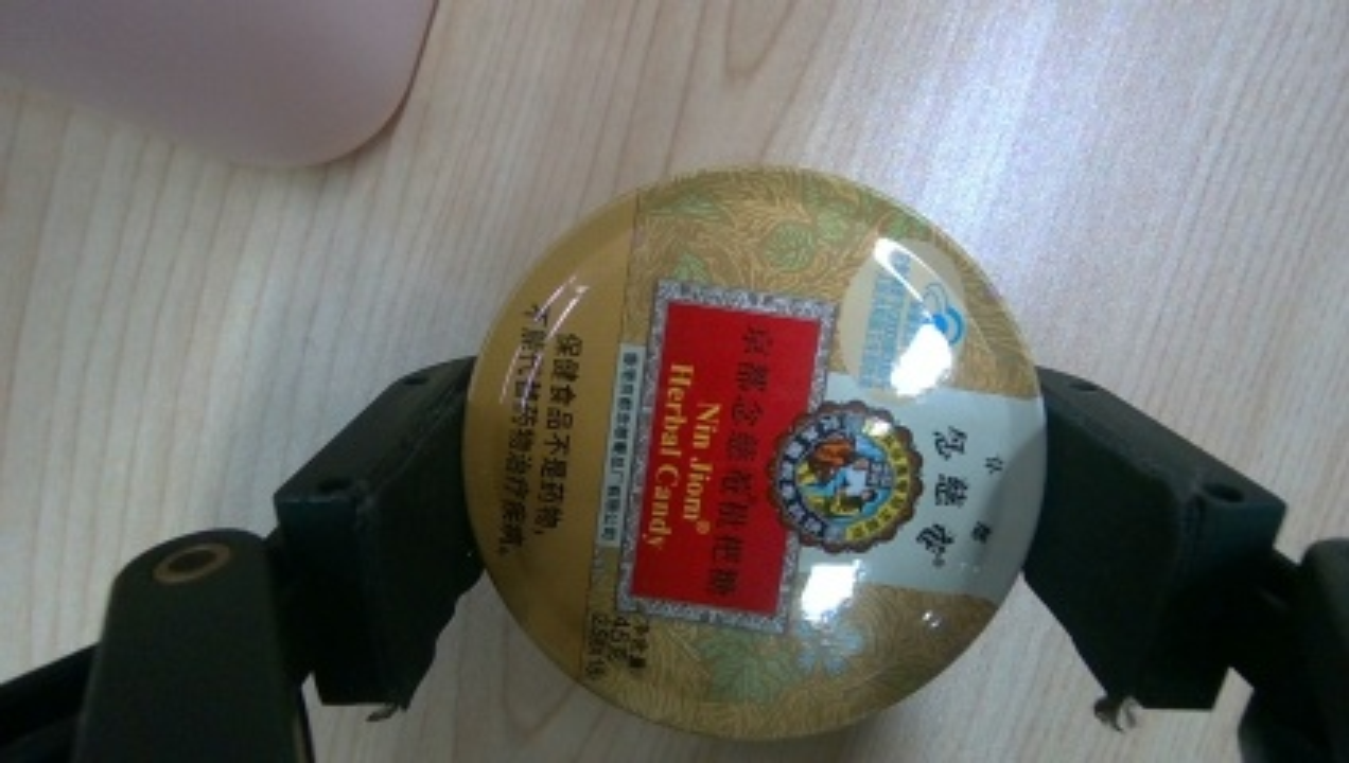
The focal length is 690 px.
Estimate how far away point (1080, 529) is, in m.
0.078
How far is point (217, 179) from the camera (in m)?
0.118
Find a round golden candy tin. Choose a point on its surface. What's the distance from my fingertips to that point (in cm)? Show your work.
Where the fingertips would meet: at (733, 427), depth ≈ 11.4 cm
Round golden candy tin: at (755, 433), depth ≈ 8.0 cm
Forward = object depth - fingertip depth = 8.0 - 11.4 = -3.4 cm
Right of the fingertips ≈ 0.0 cm
Down from the fingertips ≈ -0.1 cm
Total distance = √(forward² + right² + down²) = √((-3.4)² + 0.0² + (-0.1)²) = 3.4 cm
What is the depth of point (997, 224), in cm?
11.3
